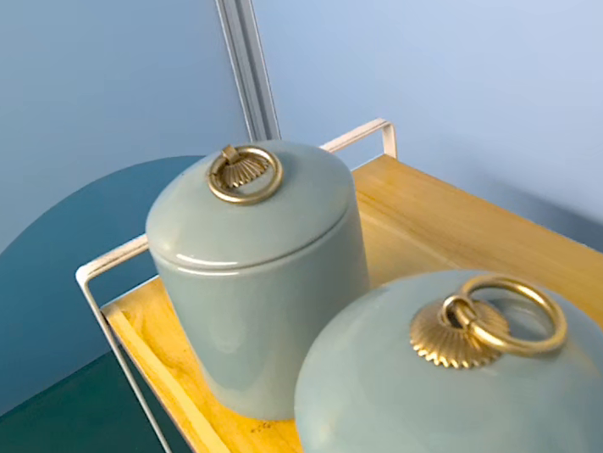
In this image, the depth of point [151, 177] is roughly 79 centimetres.
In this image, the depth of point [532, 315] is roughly 12 centimetres.
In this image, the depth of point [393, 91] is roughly 60 centimetres.
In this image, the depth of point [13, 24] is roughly 65 centimetres.
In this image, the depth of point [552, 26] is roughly 42 centimetres.
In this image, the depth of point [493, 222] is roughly 30 centimetres.
